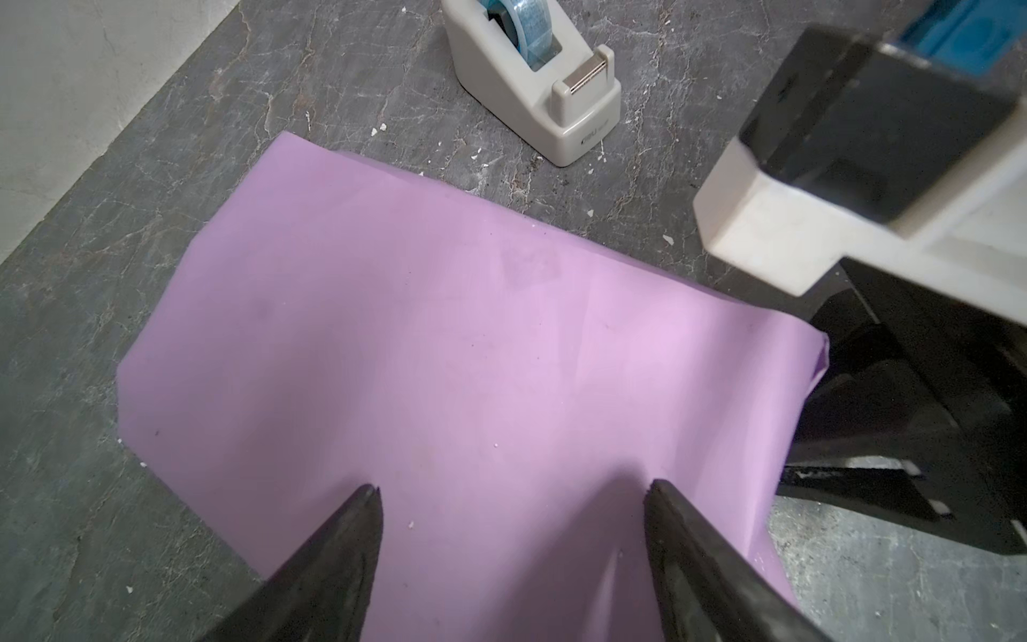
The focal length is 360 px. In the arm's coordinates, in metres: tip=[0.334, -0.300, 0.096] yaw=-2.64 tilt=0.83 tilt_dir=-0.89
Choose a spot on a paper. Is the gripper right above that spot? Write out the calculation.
Paper: at (444, 333)
Going straight down, the gripper lands at: (514, 508)
Error right in the image ~ -0.022 m
Error up in the image ~ 0.047 m
Image right, in the arm's axes = (cos(yaw), sin(yaw)) = (cos(-2.64), sin(-2.64)) = (-0.877, -0.481)
Image up, in the arm's axes = (-sin(yaw), cos(yaw)) = (0.481, -0.877)
Move = error right * image right + error up * image up = -0.022 * (-0.877, -0.481) + 0.047 * (0.481, -0.877) = (0.042, -0.031) m
Goal = tip + move = (0.334, -0.300) + (0.042, -0.031) = (0.376, -0.331) m
Distance to move = sqrt(0.042**2 + (-0.031)**2) = 0.052 m
Lined up (within 0.02 m)? 0.052 >= 0.02, so no
